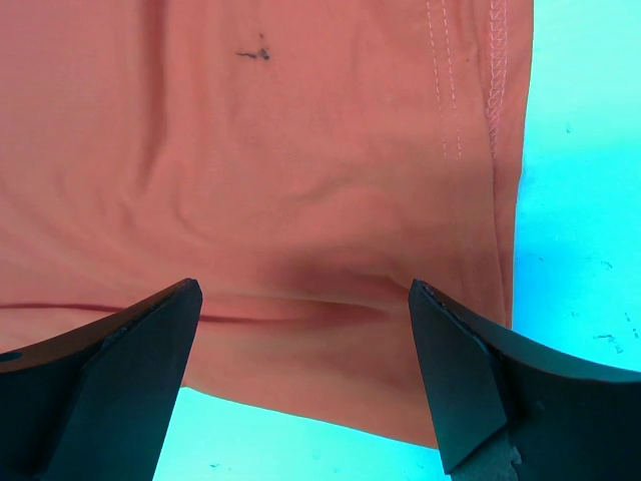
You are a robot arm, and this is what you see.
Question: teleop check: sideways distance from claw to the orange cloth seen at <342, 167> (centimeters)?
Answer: Looks like 1.6 centimeters right.

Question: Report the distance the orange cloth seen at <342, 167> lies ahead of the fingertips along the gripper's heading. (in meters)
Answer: Close to 0.070 meters.

